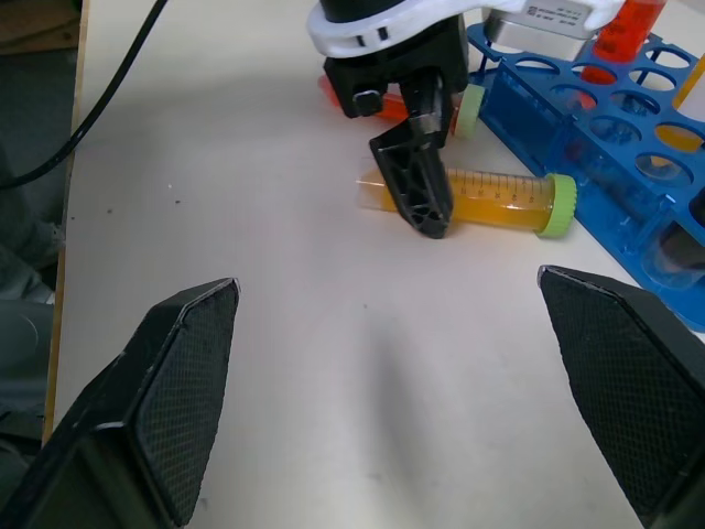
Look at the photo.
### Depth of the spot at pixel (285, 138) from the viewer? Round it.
29 centimetres

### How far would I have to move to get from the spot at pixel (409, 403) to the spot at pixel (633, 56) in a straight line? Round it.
28 centimetres

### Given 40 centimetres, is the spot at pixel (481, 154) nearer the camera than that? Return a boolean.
true

